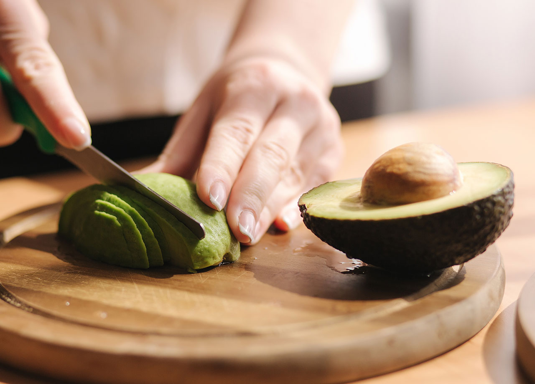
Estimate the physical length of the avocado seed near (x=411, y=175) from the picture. 3.8 centimeters
